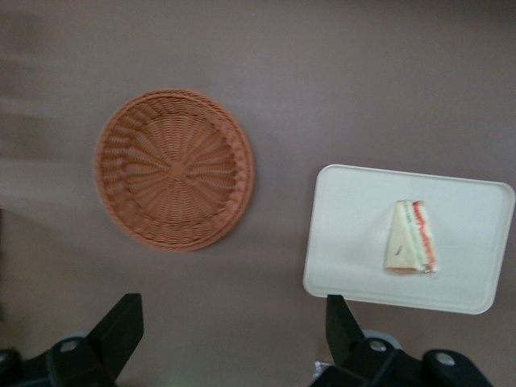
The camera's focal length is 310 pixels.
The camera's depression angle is 83°.
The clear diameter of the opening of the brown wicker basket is 11.0 inches.
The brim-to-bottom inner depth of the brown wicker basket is 1.7 inches.
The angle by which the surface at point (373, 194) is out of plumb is 90°.
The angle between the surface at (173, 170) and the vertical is 88°.
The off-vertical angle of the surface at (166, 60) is 90°.
